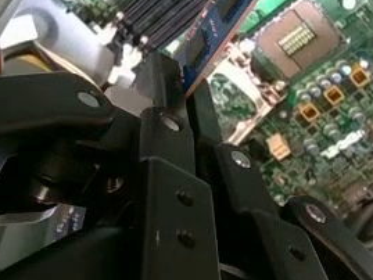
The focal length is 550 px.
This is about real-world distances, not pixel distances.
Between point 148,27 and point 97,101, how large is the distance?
208 millimetres

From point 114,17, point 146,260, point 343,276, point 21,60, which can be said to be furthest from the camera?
point 21,60

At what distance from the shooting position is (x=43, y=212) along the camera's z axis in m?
0.11

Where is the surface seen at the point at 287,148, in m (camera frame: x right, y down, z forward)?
(0.066, 0.006, 0.369)

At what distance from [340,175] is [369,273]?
0.956 ft

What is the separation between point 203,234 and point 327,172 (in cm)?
31.5

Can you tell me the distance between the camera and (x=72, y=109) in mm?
106

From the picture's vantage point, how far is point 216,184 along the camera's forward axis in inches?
4.55

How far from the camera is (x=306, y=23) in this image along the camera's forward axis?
0.32 metres

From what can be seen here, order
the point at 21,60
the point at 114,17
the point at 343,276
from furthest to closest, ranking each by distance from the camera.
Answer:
the point at 21,60, the point at 114,17, the point at 343,276

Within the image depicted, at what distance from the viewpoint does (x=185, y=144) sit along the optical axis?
11.7 centimetres

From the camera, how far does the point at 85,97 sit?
0.11 meters

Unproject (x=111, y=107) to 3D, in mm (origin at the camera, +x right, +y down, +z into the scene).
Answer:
(-16, -7, 115)

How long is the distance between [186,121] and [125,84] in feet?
0.72

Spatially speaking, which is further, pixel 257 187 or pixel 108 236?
pixel 257 187

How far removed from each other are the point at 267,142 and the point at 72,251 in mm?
297

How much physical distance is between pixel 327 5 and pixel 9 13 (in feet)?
0.60

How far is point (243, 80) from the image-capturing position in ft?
1.11

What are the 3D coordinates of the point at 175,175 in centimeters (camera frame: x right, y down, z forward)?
(-0.2, 0.6, 9.8)

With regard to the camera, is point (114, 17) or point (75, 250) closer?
point (75, 250)

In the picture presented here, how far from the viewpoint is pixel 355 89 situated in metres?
0.35

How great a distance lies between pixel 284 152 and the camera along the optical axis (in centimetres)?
36.9
